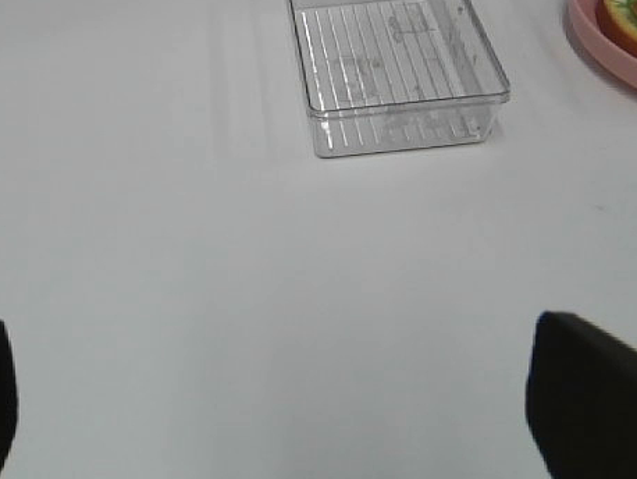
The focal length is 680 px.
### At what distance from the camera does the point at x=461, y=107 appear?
~45.8 centimeters

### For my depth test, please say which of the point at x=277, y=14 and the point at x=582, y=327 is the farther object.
The point at x=277, y=14

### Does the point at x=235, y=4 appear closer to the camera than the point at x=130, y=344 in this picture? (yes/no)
No

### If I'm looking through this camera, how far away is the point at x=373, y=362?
~39.0 centimeters

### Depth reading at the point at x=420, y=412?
~37.4 centimeters

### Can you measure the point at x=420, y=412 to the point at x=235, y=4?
~37.9 centimeters

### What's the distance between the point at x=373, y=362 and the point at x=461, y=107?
~18.1 centimeters

